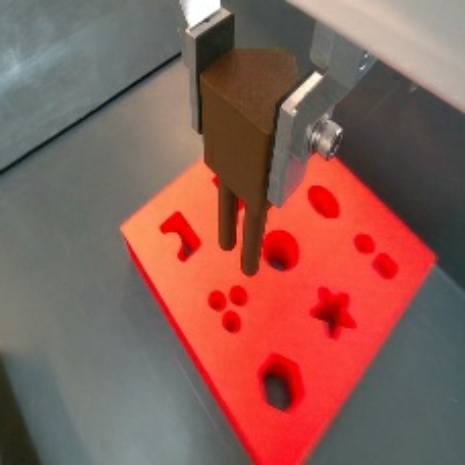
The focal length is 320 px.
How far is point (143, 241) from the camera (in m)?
0.320
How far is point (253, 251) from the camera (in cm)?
17.4
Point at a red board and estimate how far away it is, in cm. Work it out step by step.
Position in the image: (337, 272)
Endpoints: (195, 360), (372, 194)
Size in the image = √((372 - 195)² + (360 - 194)²) = 243 px
Real size ≈ 22.9 cm
Distance = focal length · real size / size in the image = 320 · 22.9 / 243 = 30.2 cm
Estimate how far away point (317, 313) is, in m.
0.307
